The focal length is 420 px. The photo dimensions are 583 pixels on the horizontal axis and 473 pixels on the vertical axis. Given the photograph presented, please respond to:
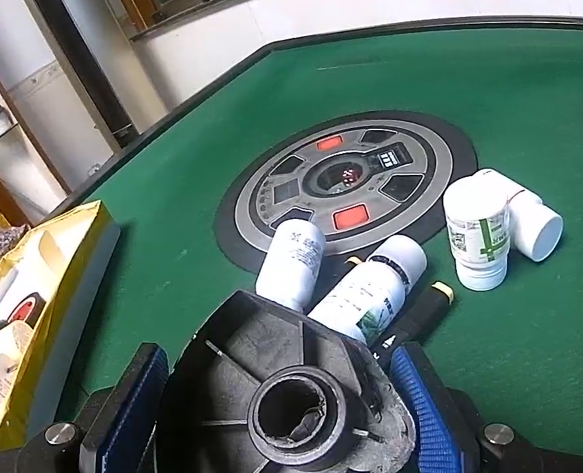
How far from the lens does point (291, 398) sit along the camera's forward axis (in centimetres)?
10.0

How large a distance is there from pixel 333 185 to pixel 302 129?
134mm

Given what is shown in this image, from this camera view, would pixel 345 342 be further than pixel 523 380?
No

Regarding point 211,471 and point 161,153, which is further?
point 161,153

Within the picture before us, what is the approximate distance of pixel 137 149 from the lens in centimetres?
61.2

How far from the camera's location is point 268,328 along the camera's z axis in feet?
0.383

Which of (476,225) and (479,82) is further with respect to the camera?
(479,82)

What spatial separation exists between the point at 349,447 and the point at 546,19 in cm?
65.0

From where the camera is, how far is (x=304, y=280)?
24.0 centimetres

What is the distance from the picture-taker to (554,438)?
139mm

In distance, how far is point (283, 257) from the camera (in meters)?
0.249

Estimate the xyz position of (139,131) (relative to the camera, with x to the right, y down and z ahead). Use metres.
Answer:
(-0.723, -0.508, 1.863)

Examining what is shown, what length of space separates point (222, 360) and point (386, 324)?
0.112 metres

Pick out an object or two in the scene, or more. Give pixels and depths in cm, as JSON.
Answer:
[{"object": "round grey panel", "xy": [347, 187], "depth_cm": 33.2}, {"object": "round socket", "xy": [272, 404], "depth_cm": 9.8}]

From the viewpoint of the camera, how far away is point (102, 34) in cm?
161.9

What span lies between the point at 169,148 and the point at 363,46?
34.4cm

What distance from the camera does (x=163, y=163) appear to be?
530 millimetres

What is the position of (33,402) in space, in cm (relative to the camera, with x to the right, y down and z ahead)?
(-17.1, 11.0, 22.4)
